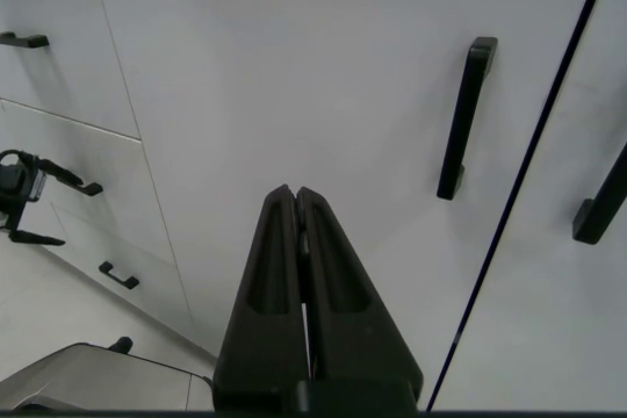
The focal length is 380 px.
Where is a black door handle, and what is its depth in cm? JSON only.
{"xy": [483, 47], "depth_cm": 20.0}
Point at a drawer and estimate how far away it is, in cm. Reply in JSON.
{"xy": [59, 77], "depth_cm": 50.0}
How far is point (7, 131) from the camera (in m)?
0.709
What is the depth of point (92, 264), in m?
0.835
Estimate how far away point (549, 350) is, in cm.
30.6
